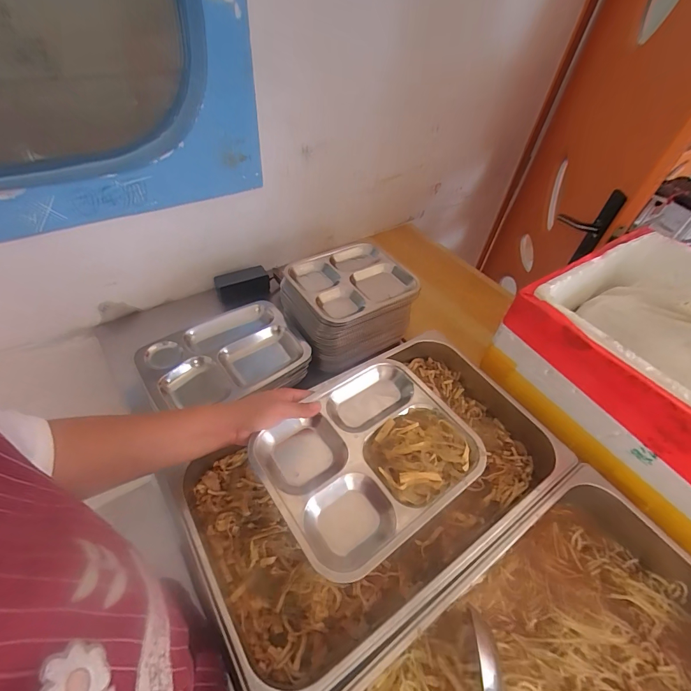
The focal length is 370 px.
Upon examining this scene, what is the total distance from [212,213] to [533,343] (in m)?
0.708

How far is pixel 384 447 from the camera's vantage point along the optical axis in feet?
1.470

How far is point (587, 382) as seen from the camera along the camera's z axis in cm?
54.4

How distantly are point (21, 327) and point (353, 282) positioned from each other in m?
0.718

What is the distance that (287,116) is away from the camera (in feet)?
2.769

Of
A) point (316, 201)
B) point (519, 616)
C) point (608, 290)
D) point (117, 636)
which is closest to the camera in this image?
point (117, 636)

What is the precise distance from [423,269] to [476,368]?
525 millimetres

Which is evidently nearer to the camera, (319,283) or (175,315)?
(319,283)

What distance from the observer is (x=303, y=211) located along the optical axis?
1.005 m

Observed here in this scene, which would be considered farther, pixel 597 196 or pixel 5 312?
pixel 597 196

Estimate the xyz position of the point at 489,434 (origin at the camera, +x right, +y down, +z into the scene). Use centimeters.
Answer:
(25.0, 15.4, 63.6)

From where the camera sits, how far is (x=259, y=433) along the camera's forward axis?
44.5cm

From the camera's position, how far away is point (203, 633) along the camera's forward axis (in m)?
0.397

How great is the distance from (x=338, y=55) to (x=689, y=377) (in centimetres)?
70.5

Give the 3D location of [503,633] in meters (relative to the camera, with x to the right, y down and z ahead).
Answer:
(0.202, 0.368, 0.469)

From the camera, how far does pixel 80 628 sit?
0.604 feet

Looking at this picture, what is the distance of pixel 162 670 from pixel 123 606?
0.049m

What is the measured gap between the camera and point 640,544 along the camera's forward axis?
53.2 cm

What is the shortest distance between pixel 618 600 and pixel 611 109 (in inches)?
45.88

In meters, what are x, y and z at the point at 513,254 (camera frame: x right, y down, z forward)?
(0.670, -0.365, 1.463)

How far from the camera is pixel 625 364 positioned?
493 millimetres

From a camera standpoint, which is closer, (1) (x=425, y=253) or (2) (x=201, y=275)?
(2) (x=201, y=275)

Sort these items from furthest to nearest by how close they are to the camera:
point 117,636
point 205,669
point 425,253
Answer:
1. point 425,253
2. point 205,669
3. point 117,636
